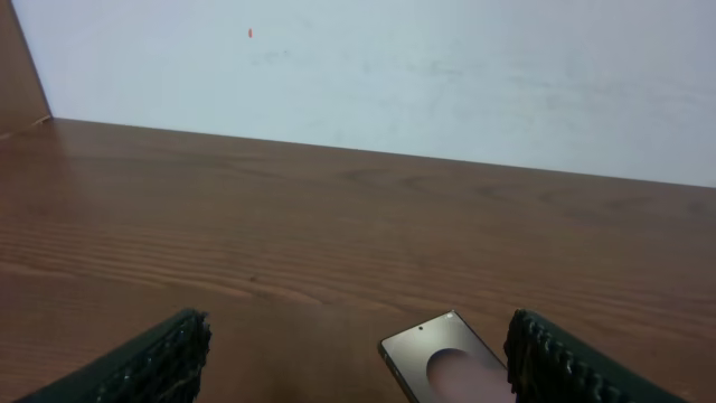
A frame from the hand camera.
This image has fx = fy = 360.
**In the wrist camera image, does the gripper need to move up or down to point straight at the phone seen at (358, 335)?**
down

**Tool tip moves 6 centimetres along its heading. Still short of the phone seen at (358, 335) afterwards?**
yep

